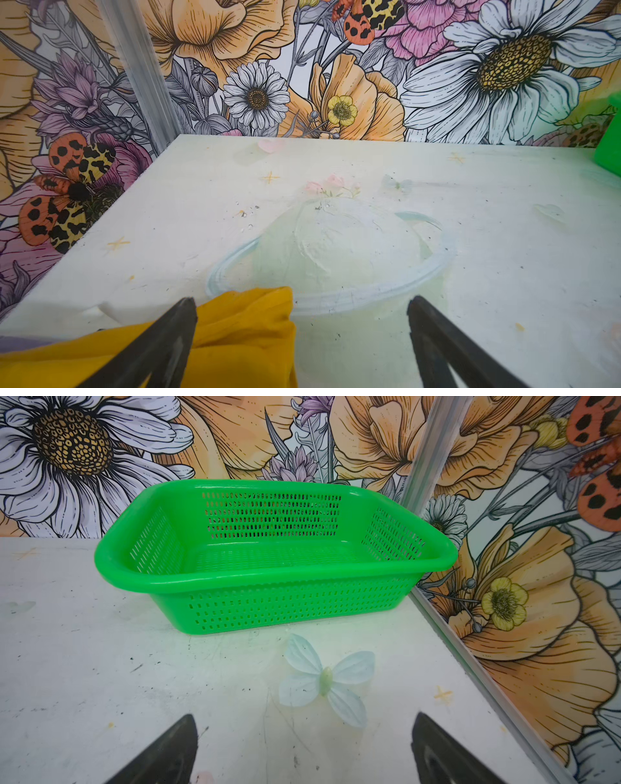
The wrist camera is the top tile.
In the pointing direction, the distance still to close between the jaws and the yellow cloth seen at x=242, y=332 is 1.5 cm.
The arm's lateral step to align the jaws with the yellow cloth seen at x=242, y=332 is 3.3 cm left.
